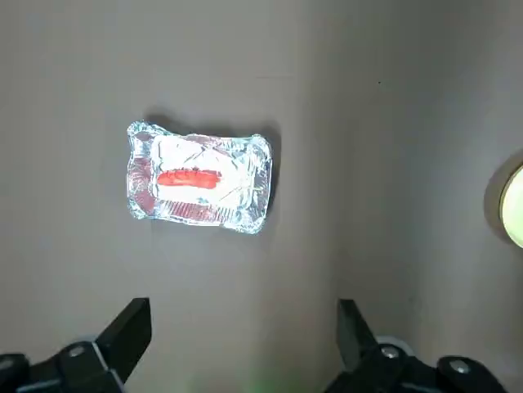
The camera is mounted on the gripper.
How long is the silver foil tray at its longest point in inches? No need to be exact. 9 inches
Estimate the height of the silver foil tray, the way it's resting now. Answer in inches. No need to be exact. 2 inches
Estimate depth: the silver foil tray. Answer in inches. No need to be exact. 20 inches
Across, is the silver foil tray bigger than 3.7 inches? Yes
